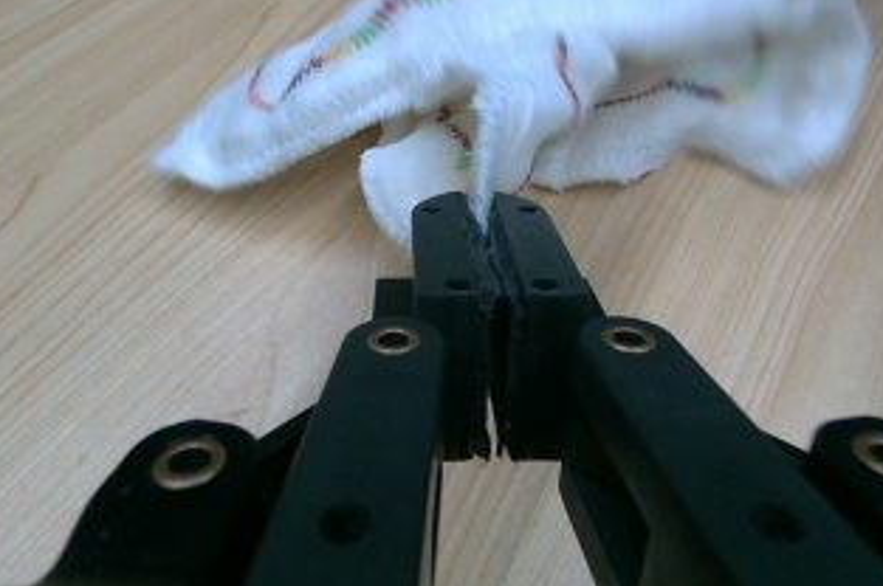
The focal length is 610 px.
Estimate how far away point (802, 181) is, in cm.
19.7
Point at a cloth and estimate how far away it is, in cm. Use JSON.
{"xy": [554, 54], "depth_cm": 15.9}
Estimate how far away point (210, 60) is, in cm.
22.7
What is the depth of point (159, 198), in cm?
18.9
